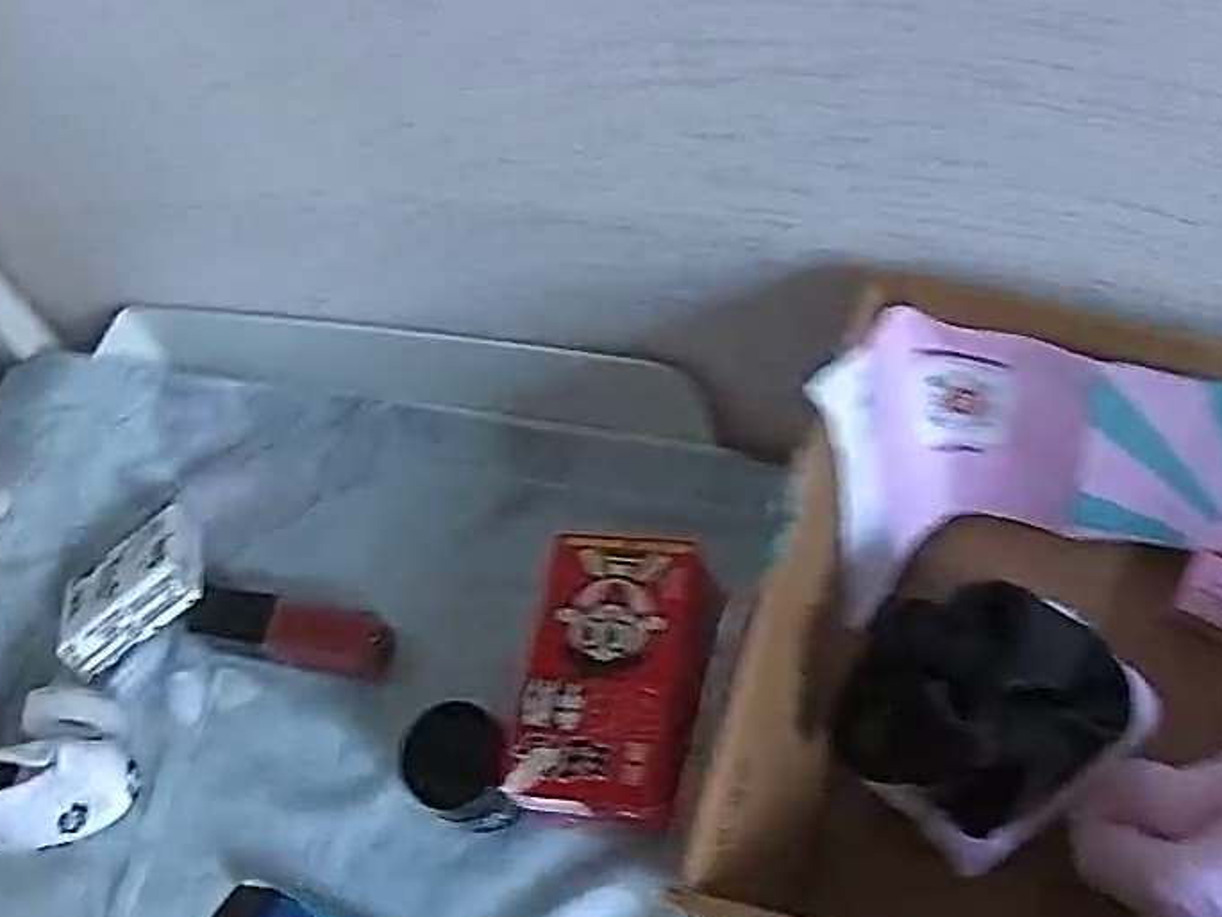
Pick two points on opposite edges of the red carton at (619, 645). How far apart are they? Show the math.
True span ≈ 8.6 cm
Opposite edges: (584, 817), (642, 539)
Apparent span = √((642 - 584)² + (817 - 539)²) = 284 px
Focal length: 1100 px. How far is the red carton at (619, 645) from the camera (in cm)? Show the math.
Distance = focal length · true span / apparent span = 1100 · 8.6 / 284 = 33.3 cm
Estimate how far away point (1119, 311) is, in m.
0.267
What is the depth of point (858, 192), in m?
0.256
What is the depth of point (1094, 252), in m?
0.251
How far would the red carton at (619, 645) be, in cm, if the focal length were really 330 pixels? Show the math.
Distance = focal length · true span / apparent span = 330 · 8.6 / 284 = 10.0 cm
